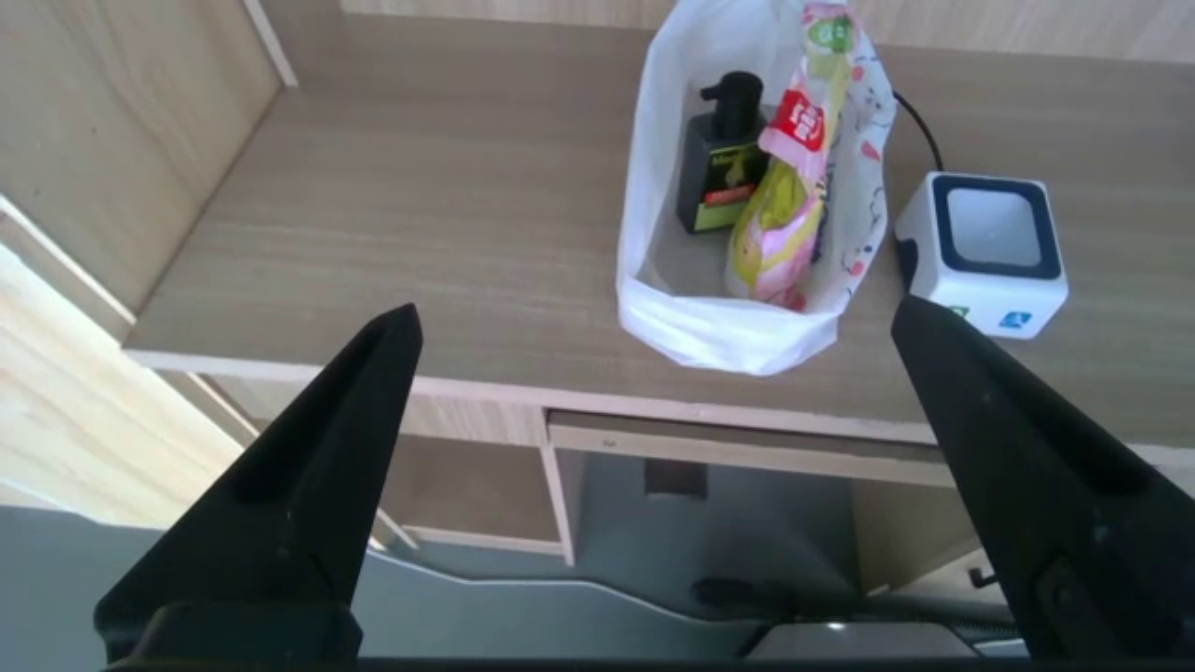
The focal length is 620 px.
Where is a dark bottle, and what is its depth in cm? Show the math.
Location: (723, 165)
Edge pixels: (716, 228), (735, 72)
Span in pixels = sqrt((735 - 716)**2 + (228 - 72)**2) = 157 px
True span ~ 12.3 cm
Depth = focal length * true span / span in pixels = 620 * 12.3 / 157 = 48.6 cm
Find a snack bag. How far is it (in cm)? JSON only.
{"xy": [773, 236], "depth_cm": 37.9}
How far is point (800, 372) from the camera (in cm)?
44.5
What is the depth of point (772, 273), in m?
0.407
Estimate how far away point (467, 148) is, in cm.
57.1
